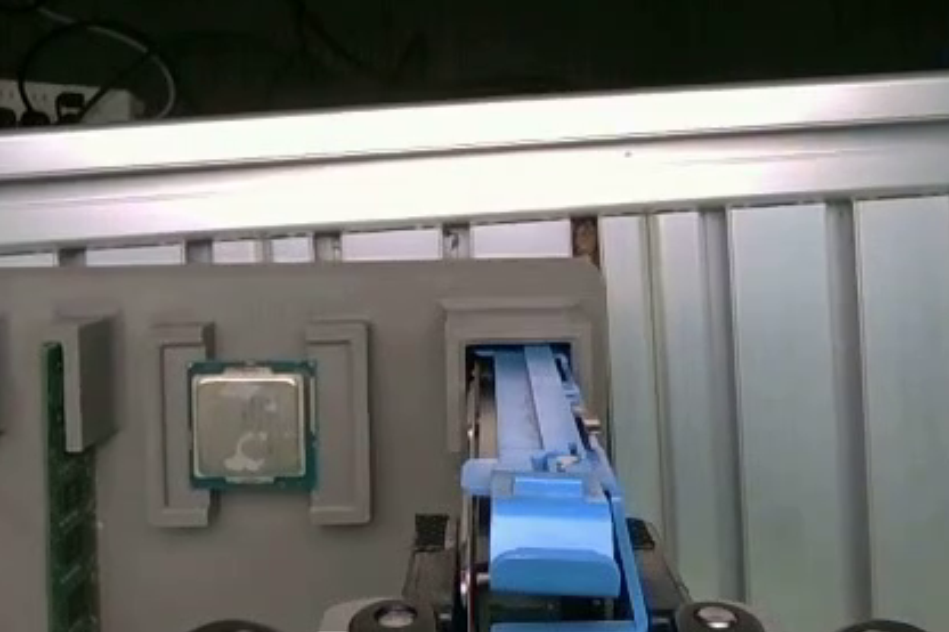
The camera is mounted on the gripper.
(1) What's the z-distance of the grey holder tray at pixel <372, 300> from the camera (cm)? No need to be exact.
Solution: 28
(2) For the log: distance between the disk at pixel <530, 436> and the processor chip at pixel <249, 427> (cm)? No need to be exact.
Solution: 12
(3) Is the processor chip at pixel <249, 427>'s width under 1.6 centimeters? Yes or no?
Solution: No
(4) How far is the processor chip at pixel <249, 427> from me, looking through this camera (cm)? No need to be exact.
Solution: 26
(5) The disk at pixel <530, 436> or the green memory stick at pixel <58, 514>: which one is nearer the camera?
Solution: disk
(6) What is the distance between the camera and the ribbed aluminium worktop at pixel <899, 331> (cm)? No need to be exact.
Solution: 28
